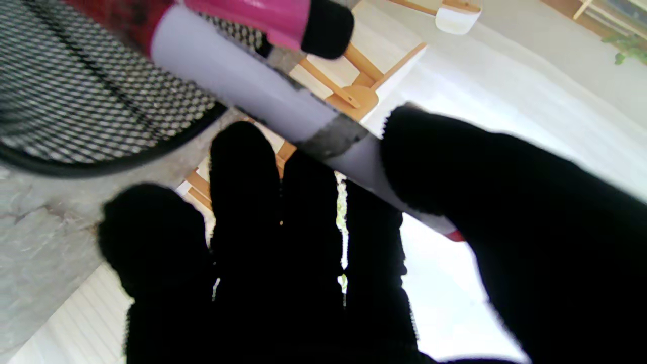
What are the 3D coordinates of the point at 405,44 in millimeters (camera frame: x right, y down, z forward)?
(115, -181, 355)

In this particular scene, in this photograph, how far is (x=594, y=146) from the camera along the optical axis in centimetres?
29.3

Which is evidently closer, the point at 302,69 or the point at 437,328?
the point at 437,328

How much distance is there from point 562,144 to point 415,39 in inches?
8.25

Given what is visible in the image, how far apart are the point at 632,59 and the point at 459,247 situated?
29.5 centimetres

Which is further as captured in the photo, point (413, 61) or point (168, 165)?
point (413, 61)

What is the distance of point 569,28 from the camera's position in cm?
32.3

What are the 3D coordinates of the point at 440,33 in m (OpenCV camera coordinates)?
(0.158, -0.192, 0.351)

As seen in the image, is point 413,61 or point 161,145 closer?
point 161,145

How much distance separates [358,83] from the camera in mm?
353

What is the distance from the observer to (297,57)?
1.156 ft

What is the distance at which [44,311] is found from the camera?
0.339 metres

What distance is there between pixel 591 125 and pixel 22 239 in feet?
1.825

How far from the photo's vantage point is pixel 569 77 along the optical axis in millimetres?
311

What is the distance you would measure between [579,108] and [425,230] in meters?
0.220

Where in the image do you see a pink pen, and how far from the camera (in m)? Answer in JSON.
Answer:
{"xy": [274, 18], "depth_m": 0.080}

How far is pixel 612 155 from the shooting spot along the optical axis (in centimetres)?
28.9

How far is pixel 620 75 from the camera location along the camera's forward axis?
303 millimetres
